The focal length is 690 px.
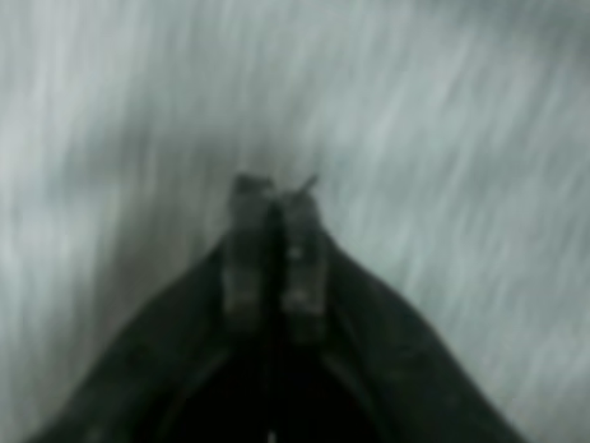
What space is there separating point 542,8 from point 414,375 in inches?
4.69

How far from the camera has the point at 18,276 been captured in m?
0.140

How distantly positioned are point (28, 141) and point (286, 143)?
0.174ft

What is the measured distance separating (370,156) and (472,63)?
0.032 meters

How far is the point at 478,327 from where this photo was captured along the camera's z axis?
0.169 m

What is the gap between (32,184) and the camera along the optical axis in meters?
0.140

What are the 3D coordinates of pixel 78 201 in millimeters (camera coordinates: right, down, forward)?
(-44, -4, 142)

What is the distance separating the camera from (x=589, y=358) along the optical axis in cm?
17.8

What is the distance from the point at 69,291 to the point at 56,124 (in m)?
0.034

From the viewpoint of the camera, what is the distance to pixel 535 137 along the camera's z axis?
0.169 m

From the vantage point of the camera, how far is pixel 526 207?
0.170m

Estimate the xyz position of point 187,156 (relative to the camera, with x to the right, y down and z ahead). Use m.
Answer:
(-0.023, -0.013, 0.148)

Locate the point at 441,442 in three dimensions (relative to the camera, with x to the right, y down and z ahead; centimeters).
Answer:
(1.4, 2.2, 6.6)

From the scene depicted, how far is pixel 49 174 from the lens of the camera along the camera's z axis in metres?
0.141

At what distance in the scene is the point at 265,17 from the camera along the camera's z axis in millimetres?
150

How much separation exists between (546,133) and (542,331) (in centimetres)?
4.9

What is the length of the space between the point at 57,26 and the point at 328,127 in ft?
0.193

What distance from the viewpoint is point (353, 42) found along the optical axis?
0.511 ft
